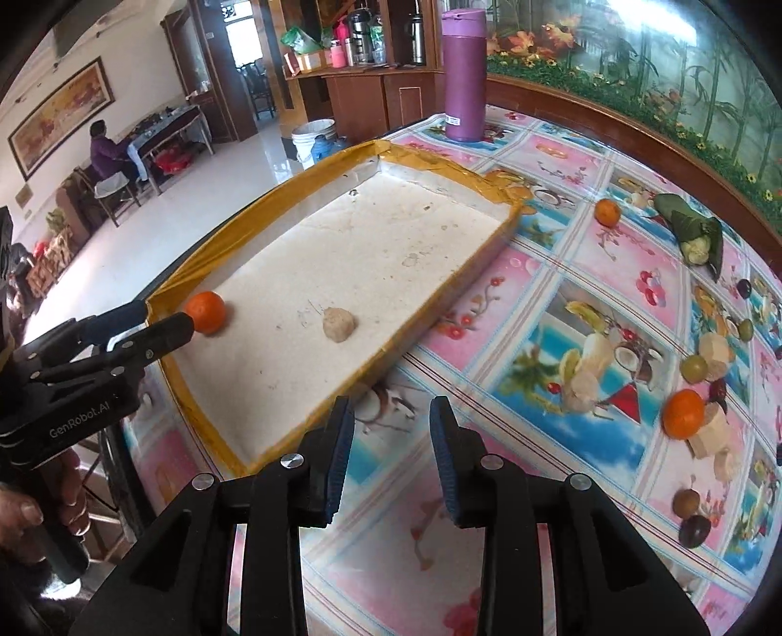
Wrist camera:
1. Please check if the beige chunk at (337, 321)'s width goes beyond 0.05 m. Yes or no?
no
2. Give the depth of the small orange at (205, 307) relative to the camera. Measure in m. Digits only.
0.206
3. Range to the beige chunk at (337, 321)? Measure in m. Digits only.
0.198
